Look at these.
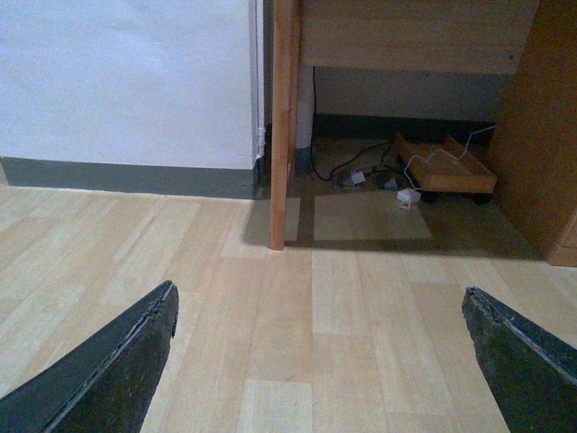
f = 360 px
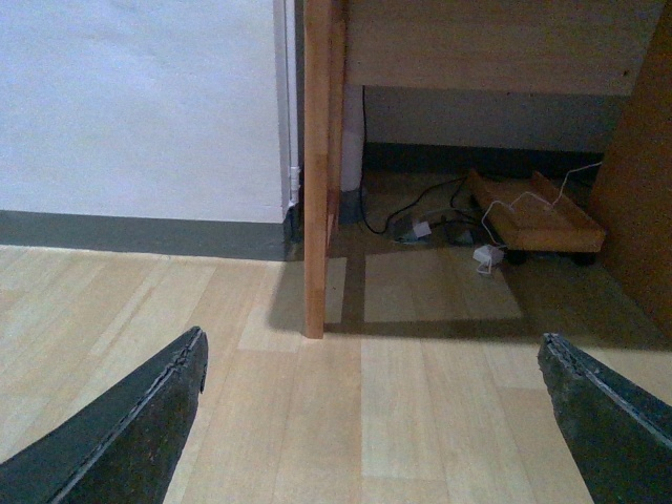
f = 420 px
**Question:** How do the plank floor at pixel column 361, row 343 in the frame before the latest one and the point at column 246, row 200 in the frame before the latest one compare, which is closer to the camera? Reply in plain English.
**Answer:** The plank floor at pixel column 361, row 343 in the frame before the latest one is nearer the lens.

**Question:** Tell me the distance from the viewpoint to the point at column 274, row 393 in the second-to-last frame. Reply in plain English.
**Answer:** Roughly 62.1 cm from the viewpoint.

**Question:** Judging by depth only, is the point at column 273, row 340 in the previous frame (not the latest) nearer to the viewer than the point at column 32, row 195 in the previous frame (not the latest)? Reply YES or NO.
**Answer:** YES.

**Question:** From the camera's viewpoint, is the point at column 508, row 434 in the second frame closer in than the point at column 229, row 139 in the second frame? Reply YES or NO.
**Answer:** YES.

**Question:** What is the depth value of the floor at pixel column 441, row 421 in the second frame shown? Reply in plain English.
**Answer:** Looks like 68.0 cm.

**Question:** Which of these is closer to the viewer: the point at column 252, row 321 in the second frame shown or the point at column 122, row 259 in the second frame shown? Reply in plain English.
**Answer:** The point at column 252, row 321 in the second frame shown, by the look of it.

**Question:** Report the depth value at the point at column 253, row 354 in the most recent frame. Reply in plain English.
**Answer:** About 80.4 cm from the camera.

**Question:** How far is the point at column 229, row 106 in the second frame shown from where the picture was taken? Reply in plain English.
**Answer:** 96.7 cm from the camera.

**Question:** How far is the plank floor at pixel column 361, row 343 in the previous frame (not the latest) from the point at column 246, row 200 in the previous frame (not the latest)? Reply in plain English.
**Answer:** It comes to 64.7 cm.

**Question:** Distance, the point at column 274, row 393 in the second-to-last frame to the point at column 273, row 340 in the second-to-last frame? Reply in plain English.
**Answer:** Somewhere around 11.8 cm.

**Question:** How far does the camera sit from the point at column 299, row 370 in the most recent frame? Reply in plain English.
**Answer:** About 77.3 cm.

